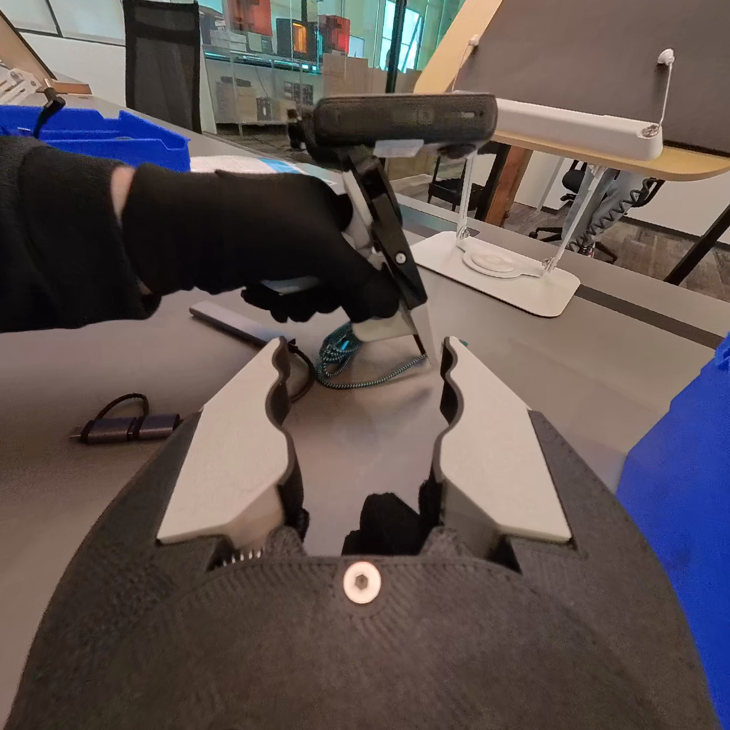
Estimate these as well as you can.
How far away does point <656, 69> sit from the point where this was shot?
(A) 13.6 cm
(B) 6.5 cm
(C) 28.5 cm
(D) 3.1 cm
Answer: (C) 28.5 cm
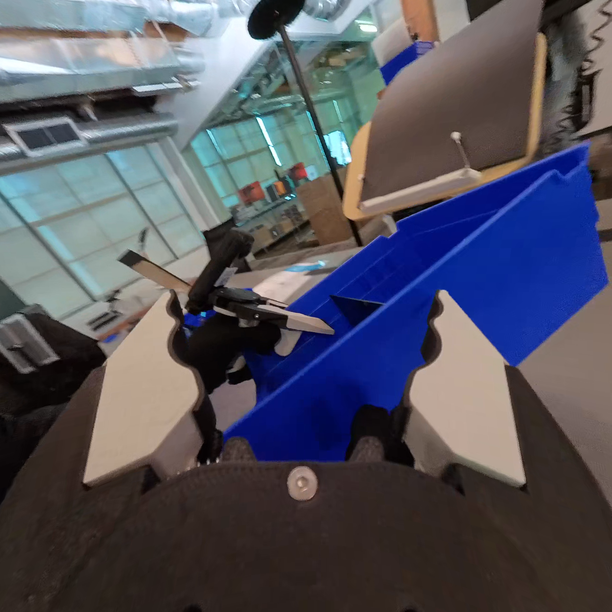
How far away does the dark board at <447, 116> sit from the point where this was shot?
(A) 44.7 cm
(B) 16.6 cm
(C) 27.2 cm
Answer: (A) 44.7 cm
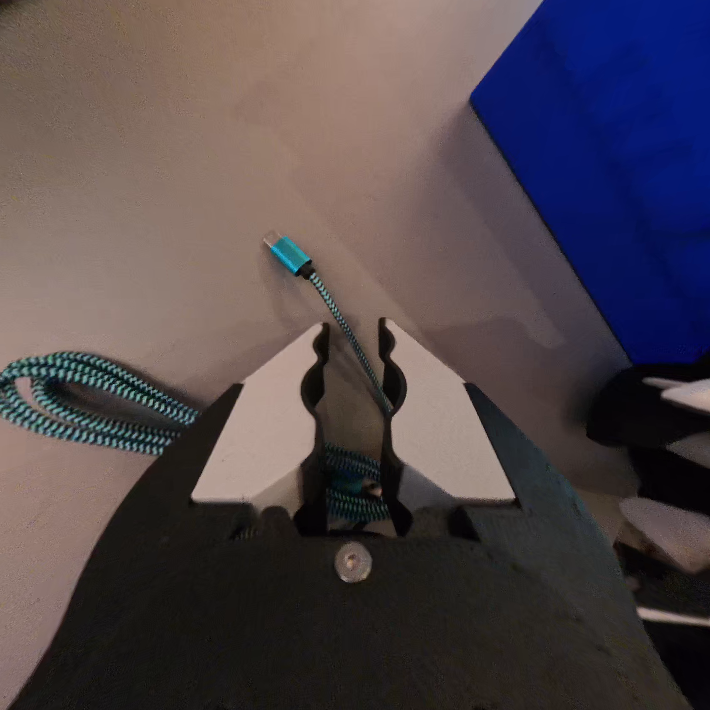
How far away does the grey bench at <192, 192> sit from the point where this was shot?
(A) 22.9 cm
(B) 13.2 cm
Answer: (B) 13.2 cm
